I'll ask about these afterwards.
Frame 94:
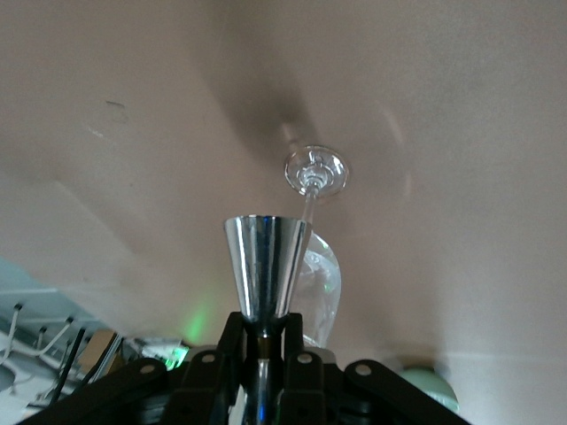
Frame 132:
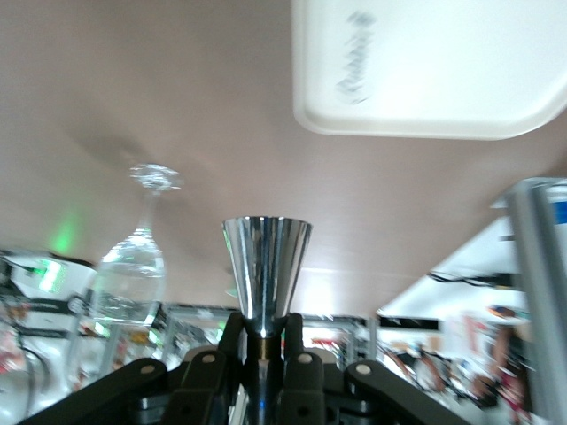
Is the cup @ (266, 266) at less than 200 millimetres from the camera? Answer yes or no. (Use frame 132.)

yes

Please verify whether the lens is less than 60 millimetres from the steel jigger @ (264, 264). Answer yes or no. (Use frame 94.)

no

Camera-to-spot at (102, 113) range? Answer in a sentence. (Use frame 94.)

I'd say 368 millimetres.

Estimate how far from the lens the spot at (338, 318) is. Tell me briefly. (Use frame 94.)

Somewhere near 604 millimetres.

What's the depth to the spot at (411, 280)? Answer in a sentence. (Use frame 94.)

It's roughly 482 millimetres from the lens.

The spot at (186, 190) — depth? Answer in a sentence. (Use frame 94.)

The camera is 433 millimetres from the spot at (186, 190).

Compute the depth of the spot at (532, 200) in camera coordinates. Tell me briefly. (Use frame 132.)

Roughly 405 millimetres from the viewpoint.

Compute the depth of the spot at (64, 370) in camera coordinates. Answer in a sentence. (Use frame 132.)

It's about 913 millimetres away.

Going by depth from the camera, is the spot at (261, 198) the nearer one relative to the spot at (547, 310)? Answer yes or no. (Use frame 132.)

no

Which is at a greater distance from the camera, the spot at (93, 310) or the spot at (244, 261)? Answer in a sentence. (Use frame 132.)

That would be the spot at (93, 310).

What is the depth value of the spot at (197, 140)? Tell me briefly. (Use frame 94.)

About 372 millimetres from the camera.

